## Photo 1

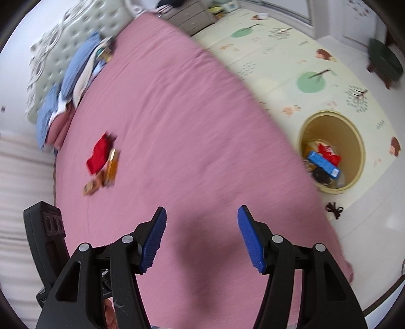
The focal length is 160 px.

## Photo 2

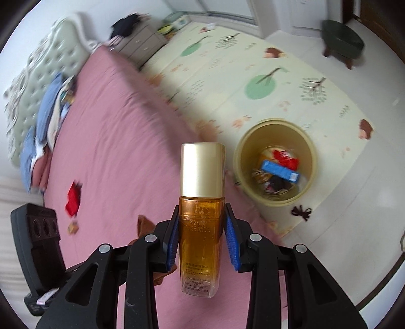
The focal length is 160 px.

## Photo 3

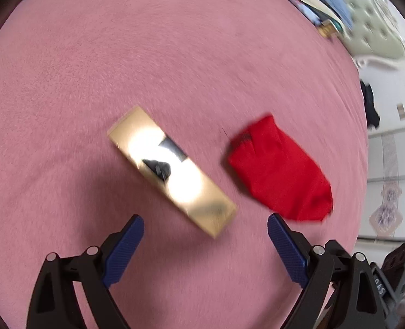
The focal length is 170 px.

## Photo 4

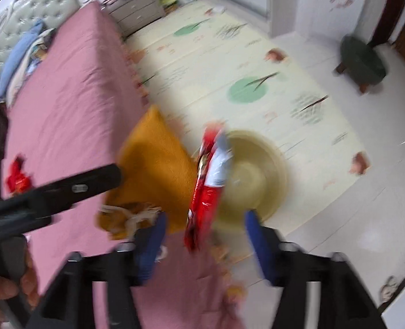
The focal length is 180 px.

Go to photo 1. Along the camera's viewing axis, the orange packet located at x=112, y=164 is 448 mm out.
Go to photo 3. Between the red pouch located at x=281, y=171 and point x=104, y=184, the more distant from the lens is the red pouch located at x=281, y=171.
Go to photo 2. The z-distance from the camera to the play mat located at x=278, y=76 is 715 mm.
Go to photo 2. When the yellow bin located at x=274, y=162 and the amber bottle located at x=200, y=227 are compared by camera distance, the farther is the yellow bin.
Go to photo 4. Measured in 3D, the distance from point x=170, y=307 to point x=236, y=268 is 529 mm.
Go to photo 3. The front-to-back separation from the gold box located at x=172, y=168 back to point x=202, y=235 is 37 mm.
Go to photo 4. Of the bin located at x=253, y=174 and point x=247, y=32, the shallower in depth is the bin located at x=253, y=174.
